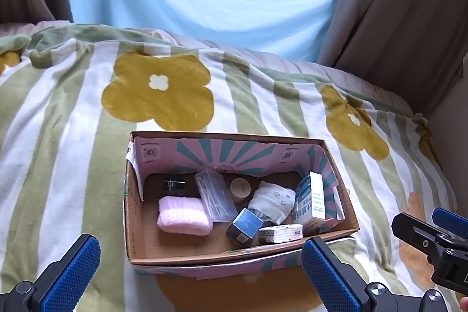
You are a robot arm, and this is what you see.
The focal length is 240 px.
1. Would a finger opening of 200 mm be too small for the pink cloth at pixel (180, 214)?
No.
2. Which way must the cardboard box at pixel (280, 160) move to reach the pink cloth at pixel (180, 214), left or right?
left
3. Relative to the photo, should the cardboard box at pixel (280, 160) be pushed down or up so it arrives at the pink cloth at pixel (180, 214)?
down
